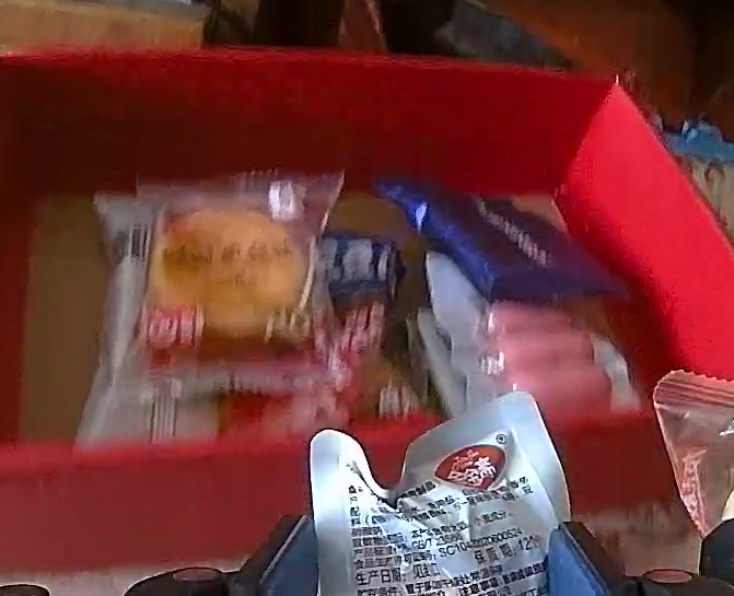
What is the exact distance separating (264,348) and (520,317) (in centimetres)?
9.9

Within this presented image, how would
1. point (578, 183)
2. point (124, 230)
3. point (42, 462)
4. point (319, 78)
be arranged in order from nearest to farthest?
point (42, 462) < point (124, 230) < point (319, 78) < point (578, 183)

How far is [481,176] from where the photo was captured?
39.0cm

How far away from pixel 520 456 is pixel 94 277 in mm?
208

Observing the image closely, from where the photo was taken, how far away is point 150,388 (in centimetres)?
25.4

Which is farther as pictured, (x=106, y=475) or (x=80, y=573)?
(x=80, y=573)

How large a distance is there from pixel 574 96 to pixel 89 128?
21.9cm

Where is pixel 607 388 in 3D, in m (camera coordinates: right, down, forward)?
(0.087, 0.032, 0.286)

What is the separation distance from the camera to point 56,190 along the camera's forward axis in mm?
334

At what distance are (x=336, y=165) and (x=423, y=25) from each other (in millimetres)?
179

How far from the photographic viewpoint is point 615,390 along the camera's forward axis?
0.948 ft

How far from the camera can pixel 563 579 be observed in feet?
0.42

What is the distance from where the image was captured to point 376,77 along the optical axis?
13.35 inches

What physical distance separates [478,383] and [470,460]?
0.12m

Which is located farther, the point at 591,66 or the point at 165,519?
the point at 591,66

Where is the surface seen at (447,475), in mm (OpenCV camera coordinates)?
(16, 35, 158)

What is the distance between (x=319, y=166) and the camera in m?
0.36

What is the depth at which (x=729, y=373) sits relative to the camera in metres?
0.30

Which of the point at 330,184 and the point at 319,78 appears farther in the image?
the point at 319,78

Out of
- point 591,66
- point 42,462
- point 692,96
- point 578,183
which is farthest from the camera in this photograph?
point 692,96

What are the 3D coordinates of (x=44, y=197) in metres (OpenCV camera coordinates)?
(-0.139, -0.044, 0.332)

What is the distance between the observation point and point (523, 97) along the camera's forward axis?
364 millimetres

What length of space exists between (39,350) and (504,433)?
191 millimetres
